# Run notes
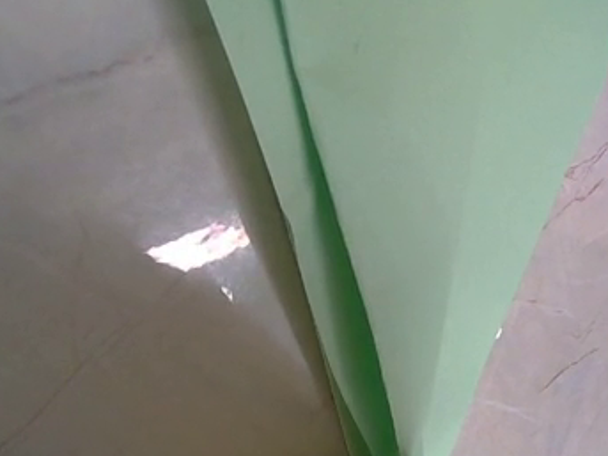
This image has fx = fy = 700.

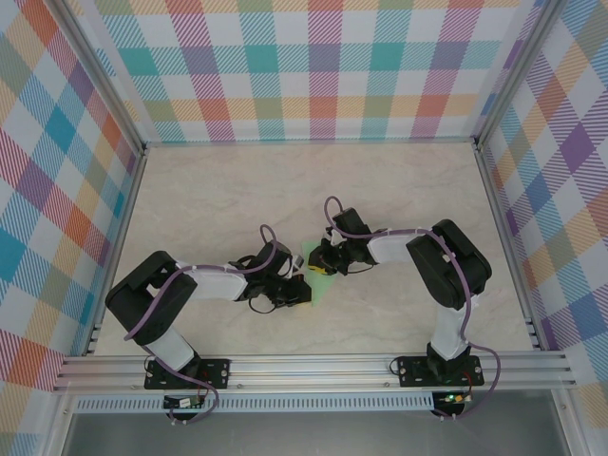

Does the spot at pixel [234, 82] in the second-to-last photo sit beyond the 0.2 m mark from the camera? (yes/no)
no
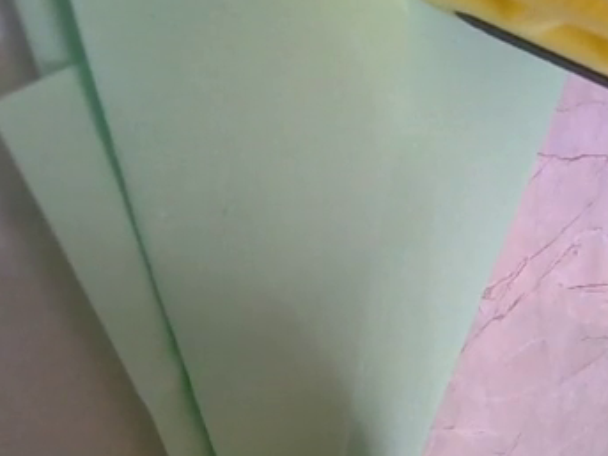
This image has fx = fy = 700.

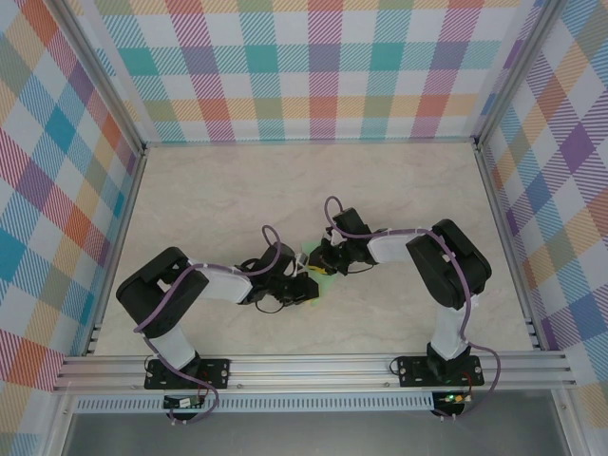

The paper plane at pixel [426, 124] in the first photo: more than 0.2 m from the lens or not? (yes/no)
no
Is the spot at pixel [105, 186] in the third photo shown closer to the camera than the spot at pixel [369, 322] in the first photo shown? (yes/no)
yes
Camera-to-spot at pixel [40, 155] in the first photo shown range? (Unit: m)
0.057 m
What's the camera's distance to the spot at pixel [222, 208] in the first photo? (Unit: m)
0.069 m
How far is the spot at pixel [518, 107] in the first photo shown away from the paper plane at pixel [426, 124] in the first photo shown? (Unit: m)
0.019 m
